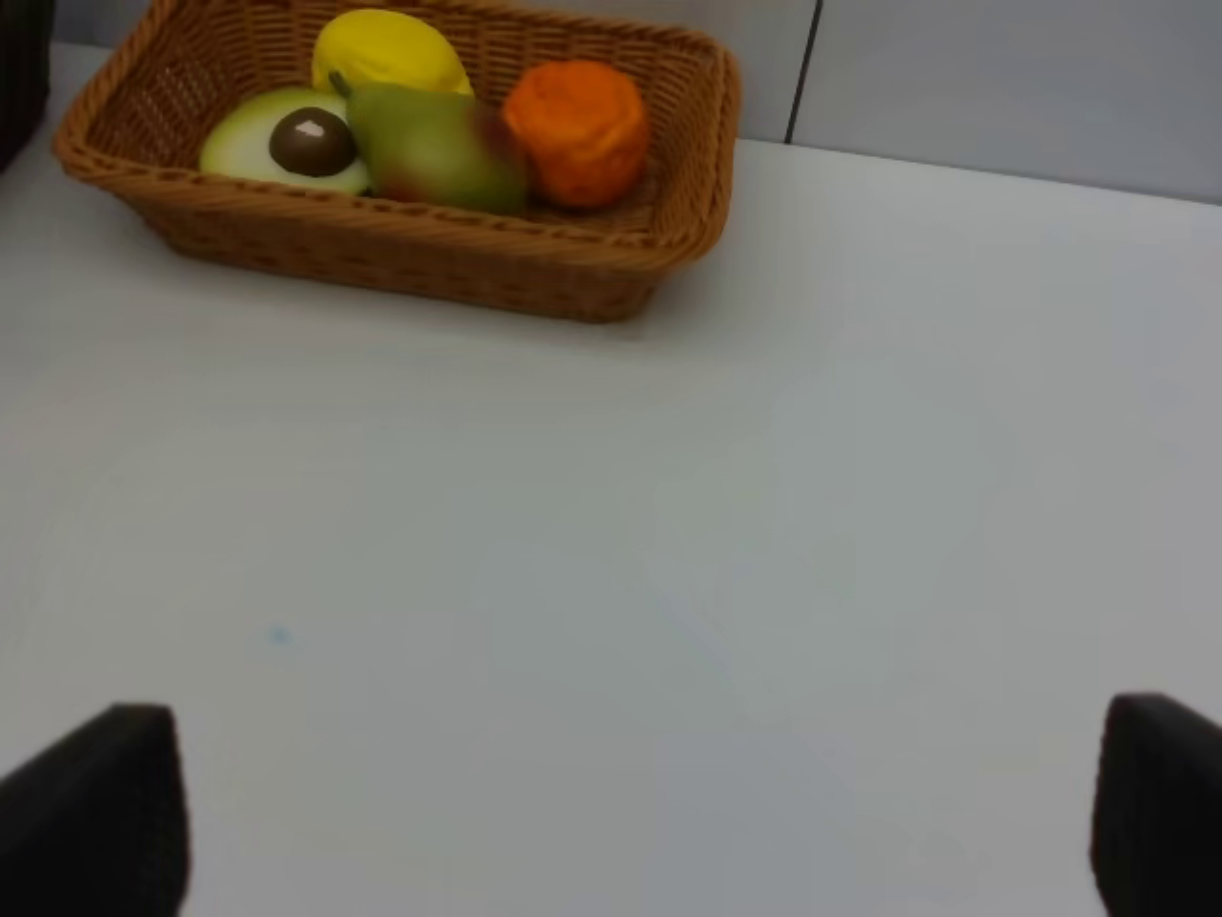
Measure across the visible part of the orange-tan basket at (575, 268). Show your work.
Real span ≈ 29.7 cm
Opposite edges: (81, 93), (732, 190)
Span in the image = √((732 - 81)² + (190 - 93)²) = 658 px
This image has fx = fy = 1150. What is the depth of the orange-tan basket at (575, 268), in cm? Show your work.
Depth = focal length × real span / span in the image = 1150 × 29.7 / 658 = 51.9 cm
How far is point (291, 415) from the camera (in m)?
0.50
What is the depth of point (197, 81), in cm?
59.6
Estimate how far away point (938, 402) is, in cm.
53.7
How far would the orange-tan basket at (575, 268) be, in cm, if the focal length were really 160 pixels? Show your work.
Depth = focal length × real span / span in the image = 160 × 29.7 / 658 = 7.2 cm
